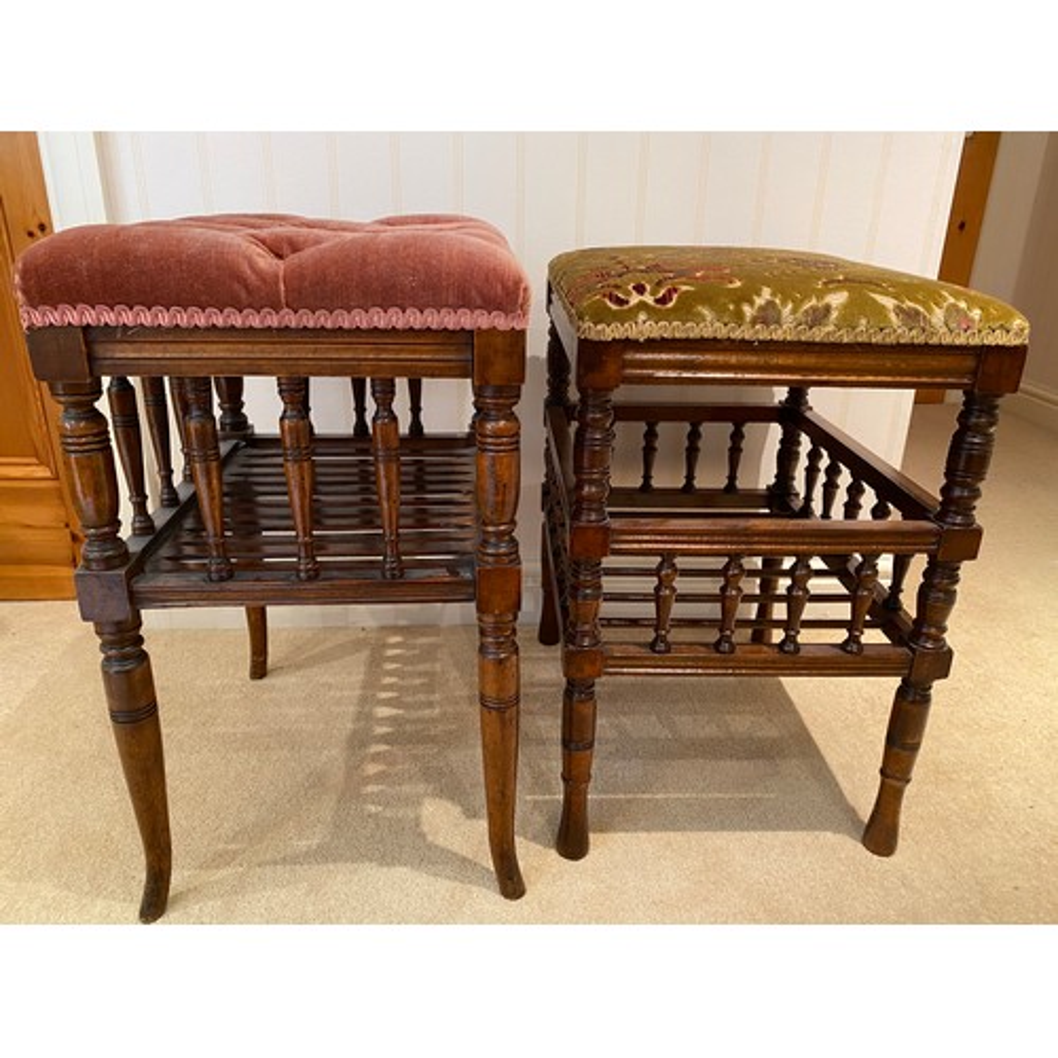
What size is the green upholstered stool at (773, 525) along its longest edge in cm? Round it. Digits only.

52

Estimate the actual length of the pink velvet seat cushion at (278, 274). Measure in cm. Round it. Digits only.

35

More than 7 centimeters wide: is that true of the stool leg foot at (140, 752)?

No.

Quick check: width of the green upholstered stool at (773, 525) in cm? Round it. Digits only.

36

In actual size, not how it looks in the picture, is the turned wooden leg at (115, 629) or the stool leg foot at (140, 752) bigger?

turned wooden leg

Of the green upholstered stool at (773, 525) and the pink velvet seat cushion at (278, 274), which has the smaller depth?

pink velvet seat cushion

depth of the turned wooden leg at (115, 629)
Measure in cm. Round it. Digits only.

94

